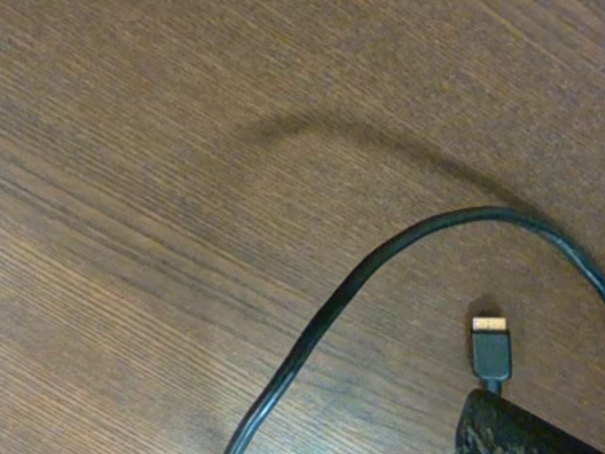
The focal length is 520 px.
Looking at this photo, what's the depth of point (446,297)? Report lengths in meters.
0.235 m
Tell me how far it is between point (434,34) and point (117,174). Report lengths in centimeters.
14.0 cm
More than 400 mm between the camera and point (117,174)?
no
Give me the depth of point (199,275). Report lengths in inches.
8.5 in
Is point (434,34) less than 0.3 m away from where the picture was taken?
yes
